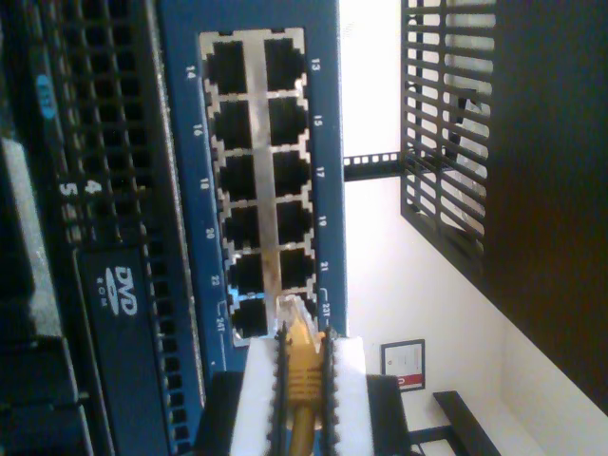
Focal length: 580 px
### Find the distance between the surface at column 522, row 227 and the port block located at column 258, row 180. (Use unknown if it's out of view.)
258 mm

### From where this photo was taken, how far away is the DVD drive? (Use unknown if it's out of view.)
145 mm

